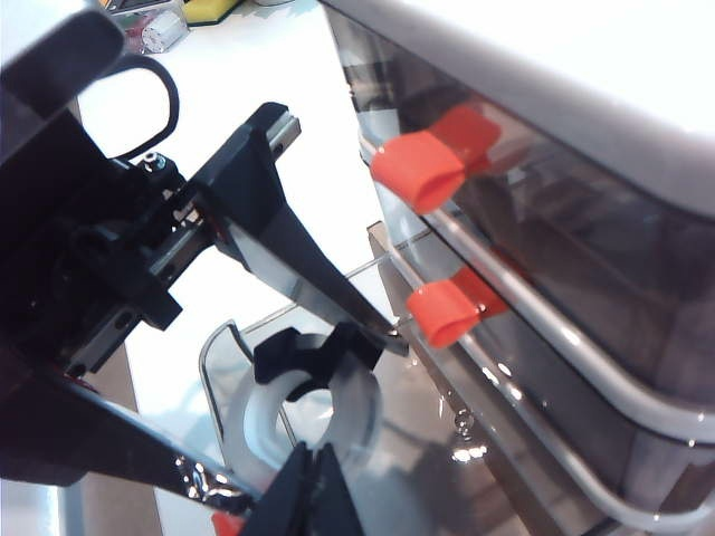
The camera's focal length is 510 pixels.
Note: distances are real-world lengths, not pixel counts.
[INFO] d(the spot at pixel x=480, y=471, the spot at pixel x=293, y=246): 18.8 cm
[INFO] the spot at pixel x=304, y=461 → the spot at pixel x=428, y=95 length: 7.3 cm
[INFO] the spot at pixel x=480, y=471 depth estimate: 27.0 cm
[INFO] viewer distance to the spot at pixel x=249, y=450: 14.9 cm
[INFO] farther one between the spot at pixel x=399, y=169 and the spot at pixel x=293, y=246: the spot at pixel x=293, y=246
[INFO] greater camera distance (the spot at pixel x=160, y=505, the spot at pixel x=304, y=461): the spot at pixel x=160, y=505
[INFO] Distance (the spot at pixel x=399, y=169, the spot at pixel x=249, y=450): 9.7 cm
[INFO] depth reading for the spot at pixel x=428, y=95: 10.0 cm
